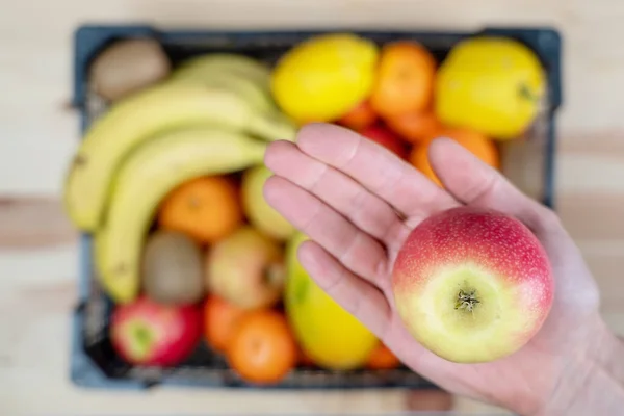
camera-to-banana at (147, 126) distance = 31.8 inches
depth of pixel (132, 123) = 31.7 inches
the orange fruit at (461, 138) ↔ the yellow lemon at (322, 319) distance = 6.6 inches
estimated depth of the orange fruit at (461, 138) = 31.0 inches
